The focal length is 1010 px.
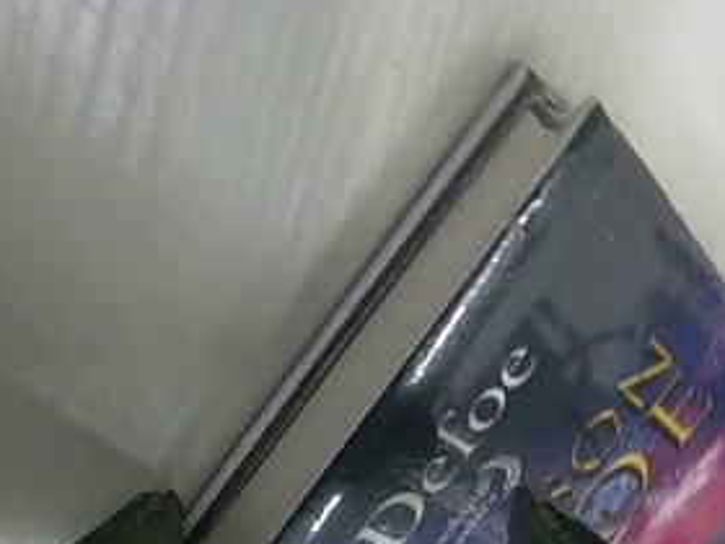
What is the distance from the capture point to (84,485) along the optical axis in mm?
135

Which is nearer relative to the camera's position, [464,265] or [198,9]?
[198,9]

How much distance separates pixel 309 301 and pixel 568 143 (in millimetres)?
41

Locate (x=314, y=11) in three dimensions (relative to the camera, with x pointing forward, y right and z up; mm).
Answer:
(125, -6, 31)

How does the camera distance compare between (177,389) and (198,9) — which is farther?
(177,389)

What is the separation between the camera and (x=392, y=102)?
13.9cm

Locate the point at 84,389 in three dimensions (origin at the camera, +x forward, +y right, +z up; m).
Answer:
(0.128, -0.036, -0.015)

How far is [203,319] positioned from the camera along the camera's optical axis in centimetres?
13.5

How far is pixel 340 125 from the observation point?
13.5 cm

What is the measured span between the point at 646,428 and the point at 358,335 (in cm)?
6.5

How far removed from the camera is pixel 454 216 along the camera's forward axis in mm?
144

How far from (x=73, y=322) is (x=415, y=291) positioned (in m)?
0.047

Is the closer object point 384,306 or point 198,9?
point 198,9

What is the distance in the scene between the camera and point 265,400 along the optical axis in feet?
0.487

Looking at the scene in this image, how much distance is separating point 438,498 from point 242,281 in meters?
0.046

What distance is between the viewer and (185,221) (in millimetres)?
127

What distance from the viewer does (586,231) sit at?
0.482 feet

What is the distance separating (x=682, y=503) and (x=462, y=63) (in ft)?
0.358

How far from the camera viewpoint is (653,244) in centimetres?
15.8

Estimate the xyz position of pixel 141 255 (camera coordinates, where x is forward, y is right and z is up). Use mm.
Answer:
(125, -27, 2)
